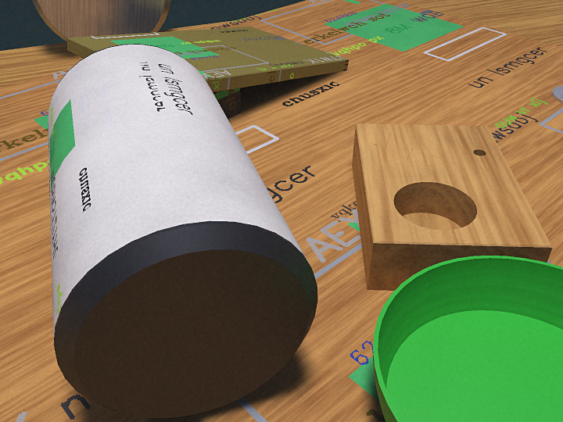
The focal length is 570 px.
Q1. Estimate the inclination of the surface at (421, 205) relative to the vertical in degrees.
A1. about 0°

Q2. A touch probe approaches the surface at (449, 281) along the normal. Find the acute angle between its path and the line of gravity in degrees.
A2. about 78°

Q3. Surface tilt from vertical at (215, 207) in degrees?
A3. about 74°

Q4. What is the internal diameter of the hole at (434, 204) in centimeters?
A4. about 3 centimetres

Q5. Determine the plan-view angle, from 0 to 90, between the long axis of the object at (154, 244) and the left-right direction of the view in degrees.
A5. about 71°

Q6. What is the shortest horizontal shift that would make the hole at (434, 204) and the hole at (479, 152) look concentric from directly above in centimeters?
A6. about 4 centimetres

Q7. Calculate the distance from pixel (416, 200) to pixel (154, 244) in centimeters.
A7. about 13 centimetres

